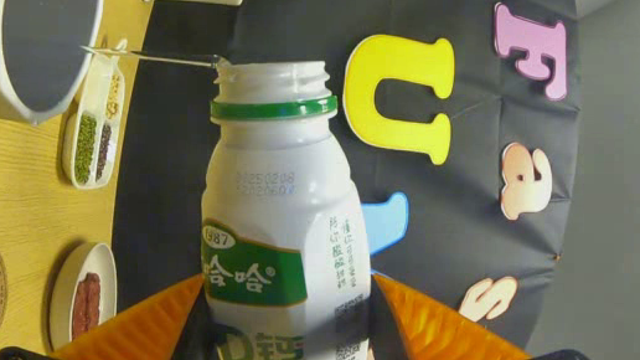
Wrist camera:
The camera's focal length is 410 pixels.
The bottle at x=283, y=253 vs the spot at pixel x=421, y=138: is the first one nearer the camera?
yes

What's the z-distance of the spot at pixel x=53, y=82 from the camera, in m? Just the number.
0.124

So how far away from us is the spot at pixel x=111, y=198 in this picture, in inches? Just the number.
22.7

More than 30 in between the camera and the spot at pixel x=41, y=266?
no

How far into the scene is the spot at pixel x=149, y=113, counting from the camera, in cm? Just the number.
74.2

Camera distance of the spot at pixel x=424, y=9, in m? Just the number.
0.943

